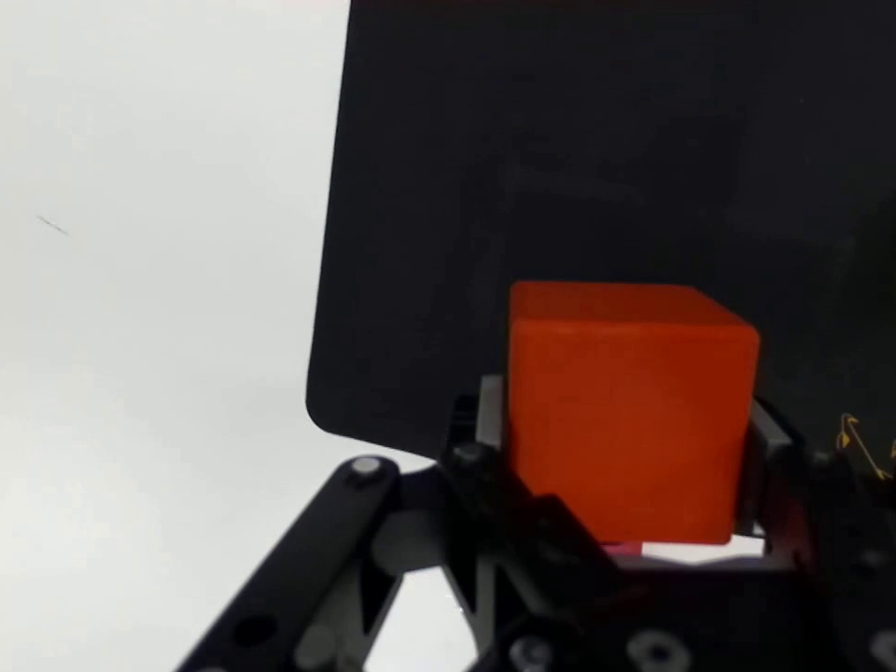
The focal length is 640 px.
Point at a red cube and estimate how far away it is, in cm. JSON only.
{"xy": [629, 419], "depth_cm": 14.2}
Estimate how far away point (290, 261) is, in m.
0.360
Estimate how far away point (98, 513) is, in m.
0.426
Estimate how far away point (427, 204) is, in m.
0.339
